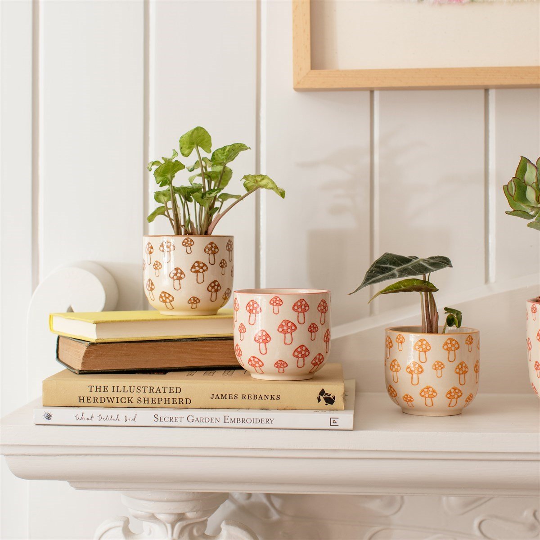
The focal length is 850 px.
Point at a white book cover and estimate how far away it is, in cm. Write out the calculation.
Position in the image: (202, 418)
Opposite edges: (33, 418), (353, 416)
Span in the image = √((353 - 33)² + (418 - 416)²) = 320 px
Real span ≈ 25.2 cm
Depth = focal length × real span / span in the image = 850 × 25.2 / 320 = 66.9 cm
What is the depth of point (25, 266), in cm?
86.3
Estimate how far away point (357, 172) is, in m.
0.84
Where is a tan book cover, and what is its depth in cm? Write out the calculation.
Position in the image: (196, 389)
Opposite edges: (42, 387), (343, 391)
Span in the image = √((343 - 42)² + (391 - 387)²) = 301 px
Real span ≈ 24.1 cm
Depth = focal length × real span / span in the image = 850 × 24.1 / 301 = 68.1 cm
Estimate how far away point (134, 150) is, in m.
0.85
